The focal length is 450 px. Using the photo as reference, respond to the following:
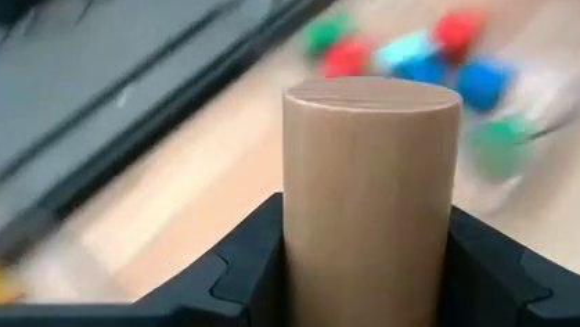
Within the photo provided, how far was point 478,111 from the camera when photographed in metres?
0.317

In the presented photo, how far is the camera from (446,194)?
3.05 inches

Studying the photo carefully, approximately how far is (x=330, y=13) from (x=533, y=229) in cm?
25.4

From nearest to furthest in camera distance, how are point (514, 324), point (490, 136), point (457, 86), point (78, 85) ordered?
point (514, 324) → point (490, 136) → point (457, 86) → point (78, 85)

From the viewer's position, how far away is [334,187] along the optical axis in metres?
0.073

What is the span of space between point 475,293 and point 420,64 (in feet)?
0.920

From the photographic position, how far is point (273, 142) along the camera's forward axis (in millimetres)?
345

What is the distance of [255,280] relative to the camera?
0.225 feet

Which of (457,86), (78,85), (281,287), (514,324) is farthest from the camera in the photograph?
(78,85)

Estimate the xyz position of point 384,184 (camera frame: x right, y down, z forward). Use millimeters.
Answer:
(15, 3, 71)

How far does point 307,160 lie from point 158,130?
311 millimetres

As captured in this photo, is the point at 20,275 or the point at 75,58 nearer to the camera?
the point at 20,275

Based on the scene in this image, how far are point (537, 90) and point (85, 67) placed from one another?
1.834m

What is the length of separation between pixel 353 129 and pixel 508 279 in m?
0.031

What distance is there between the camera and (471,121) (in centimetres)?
31.9

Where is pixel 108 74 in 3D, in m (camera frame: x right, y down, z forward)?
(-0.710, -0.351, 1.767)

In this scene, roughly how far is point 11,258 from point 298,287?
1.049 ft

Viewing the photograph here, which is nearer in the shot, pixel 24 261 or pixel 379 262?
pixel 379 262

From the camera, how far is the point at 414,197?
0.239 ft

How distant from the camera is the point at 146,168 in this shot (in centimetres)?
35.4

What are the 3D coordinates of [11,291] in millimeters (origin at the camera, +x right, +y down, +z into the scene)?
(-189, 87, 315)

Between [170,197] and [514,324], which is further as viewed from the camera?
[170,197]

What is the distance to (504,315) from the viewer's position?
0.063m
